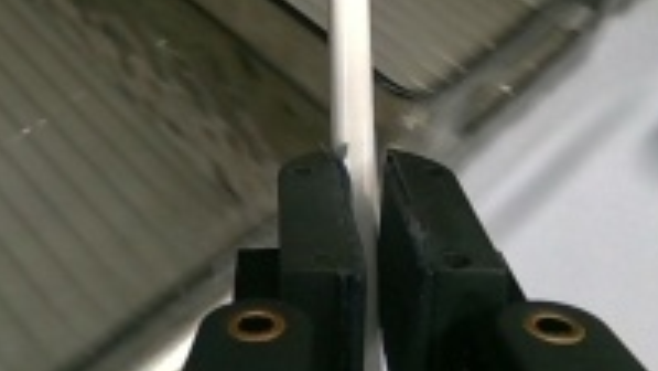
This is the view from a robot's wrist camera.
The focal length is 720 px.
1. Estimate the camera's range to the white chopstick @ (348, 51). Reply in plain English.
11.7 cm.
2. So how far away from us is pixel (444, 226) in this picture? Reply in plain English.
Around 8.3 cm.
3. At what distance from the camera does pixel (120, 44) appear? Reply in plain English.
Its depth is about 26.7 cm.
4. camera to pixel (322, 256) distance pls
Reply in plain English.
That's 7.7 cm.
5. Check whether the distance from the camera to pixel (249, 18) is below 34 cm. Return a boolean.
true
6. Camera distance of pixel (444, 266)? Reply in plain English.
The camera is 7.6 cm from pixel (444, 266).
